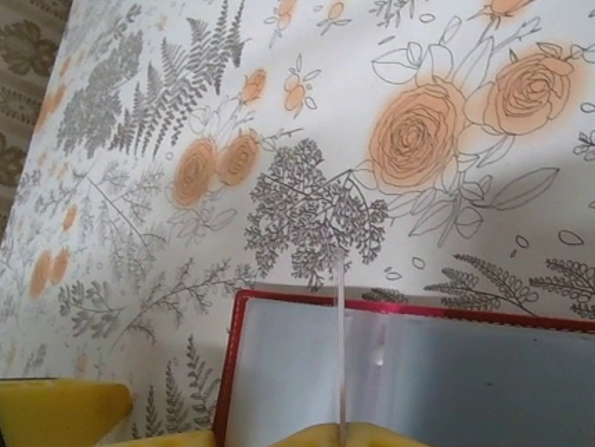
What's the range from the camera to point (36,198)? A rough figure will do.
Measured from the camera, point (36,198) is 0.51 meters away.
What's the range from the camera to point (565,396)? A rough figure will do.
Measured from the camera, point (565,396) is 0.12 meters away.
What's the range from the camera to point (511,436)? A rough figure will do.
Measured from the camera, point (511,436) is 0.13 meters away.
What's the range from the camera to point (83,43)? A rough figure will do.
Measured from the camera, point (83,43) is 0.55 meters away.
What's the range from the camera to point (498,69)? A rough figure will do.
Measured from the camera, point (498,69) is 0.17 meters away.
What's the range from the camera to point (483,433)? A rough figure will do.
Measured from the camera, point (483,433) is 0.14 meters away.
